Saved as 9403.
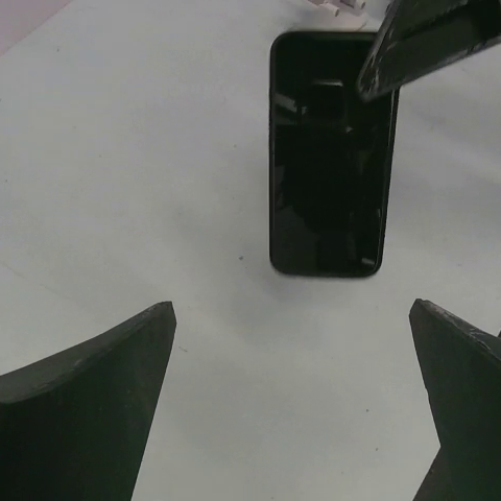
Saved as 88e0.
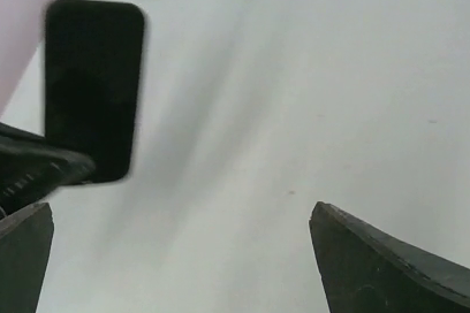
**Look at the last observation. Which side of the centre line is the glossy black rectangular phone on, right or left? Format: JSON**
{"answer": "left"}

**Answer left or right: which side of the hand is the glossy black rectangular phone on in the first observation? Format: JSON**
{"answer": "right"}

